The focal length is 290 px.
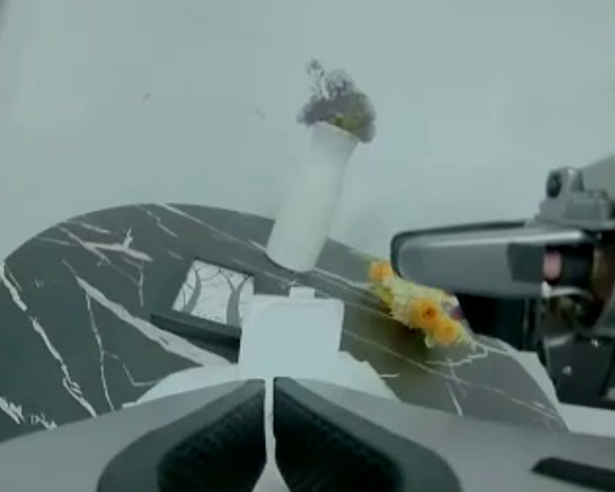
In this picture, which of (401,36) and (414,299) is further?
(401,36)

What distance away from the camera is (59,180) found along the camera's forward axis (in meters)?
0.423

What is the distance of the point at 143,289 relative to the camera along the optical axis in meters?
0.284

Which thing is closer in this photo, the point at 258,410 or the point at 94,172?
the point at 258,410

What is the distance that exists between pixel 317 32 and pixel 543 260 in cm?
69.6

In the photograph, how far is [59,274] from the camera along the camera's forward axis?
240 millimetres

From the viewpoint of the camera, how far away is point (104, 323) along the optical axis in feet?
0.714

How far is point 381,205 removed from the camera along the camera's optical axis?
0.847m

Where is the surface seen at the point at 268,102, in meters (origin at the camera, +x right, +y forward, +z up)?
(-0.083, 0.617, 0.324)

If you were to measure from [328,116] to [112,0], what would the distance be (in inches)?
16.79

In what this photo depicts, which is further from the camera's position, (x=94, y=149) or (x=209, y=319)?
(x=94, y=149)

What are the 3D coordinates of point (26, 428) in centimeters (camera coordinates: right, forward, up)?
(-16.1, 11.0, -11.0)

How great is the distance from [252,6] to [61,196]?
0.537 meters

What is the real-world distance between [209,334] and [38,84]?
50.7 centimetres

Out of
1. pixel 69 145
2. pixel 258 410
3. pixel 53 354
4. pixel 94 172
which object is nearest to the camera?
pixel 258 410

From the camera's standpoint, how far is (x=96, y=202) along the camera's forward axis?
1.591 ft

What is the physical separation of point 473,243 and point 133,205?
1.737 ft

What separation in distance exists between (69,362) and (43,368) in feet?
0.063

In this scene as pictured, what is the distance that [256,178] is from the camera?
2.264 ft

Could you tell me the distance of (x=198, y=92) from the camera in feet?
1.696

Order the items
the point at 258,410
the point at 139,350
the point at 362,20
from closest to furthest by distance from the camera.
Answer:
the point at 258,410 < the point at 139,350 < the point at 362,20

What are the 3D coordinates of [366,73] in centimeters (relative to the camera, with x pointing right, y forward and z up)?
(16.8, 73.3, 46.8)

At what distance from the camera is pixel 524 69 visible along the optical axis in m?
0.556
